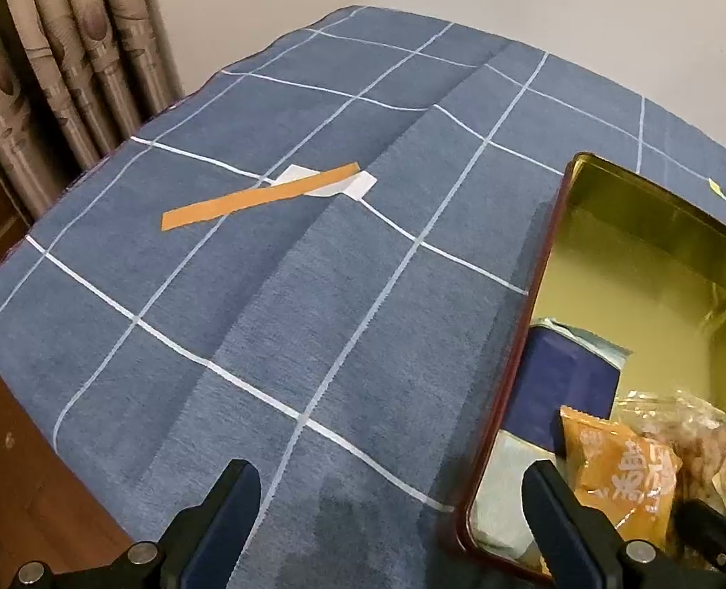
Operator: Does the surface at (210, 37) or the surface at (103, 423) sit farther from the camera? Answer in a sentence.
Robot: The more distant is the surface at (210, 37).
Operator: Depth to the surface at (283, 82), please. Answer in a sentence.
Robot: The camera is 36.8cm from the surface at (283, 82).
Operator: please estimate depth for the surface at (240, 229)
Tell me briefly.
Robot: About 25.9cm.
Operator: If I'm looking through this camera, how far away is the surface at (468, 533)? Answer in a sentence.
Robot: The depth is 11.8cm.
